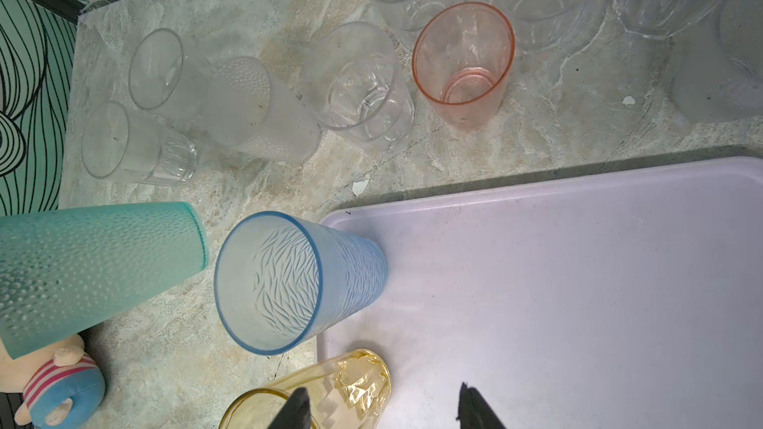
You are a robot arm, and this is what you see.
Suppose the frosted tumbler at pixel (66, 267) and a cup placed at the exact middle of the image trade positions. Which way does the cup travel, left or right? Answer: Left
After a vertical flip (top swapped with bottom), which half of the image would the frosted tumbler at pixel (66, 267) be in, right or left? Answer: Left
